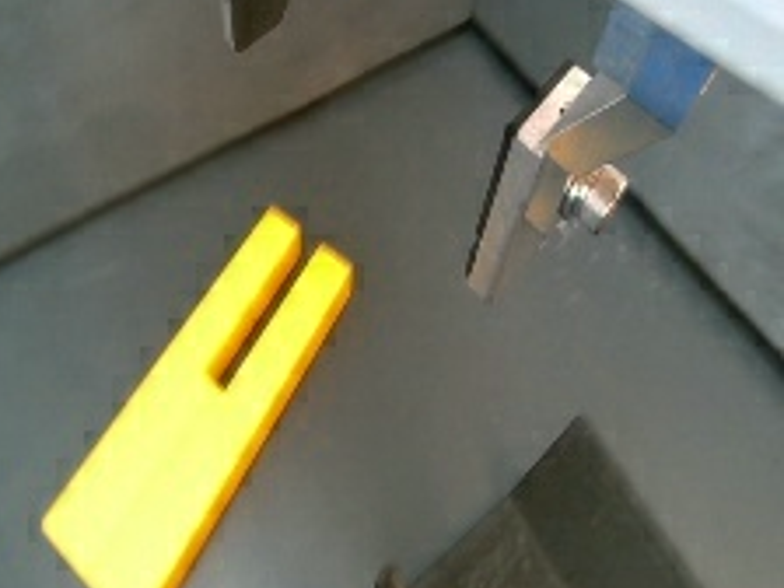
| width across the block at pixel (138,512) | 56 millimetres |
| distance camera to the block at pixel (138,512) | 219 millimetres |
